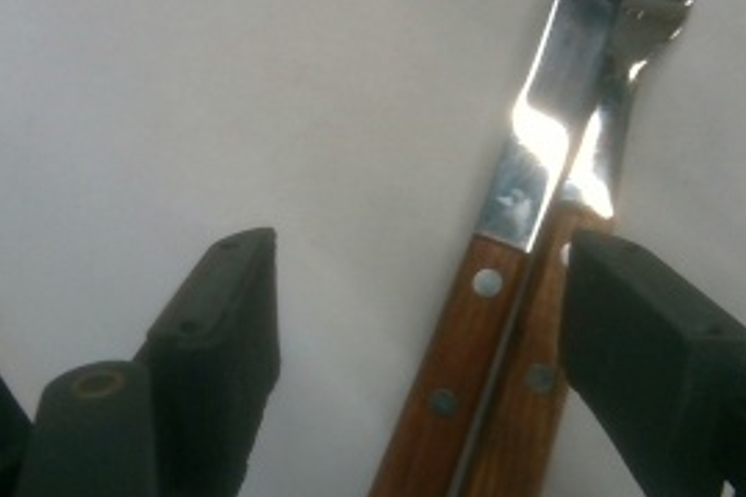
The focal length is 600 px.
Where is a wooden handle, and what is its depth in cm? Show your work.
Position in the image: (409, 490)
Edge pixels: (408, 396), (470, 420)
Size in the image = sqrt((470 - 408)^2 + (420 - 396)^2) = 66 px
True size ≈ 1.4 cm
Distance = focal length * true size / size in the image = 600 * 1.4 / 66 = 12.7 cm
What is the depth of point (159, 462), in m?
0.061
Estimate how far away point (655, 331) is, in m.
0.074
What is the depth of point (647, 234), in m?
0.140
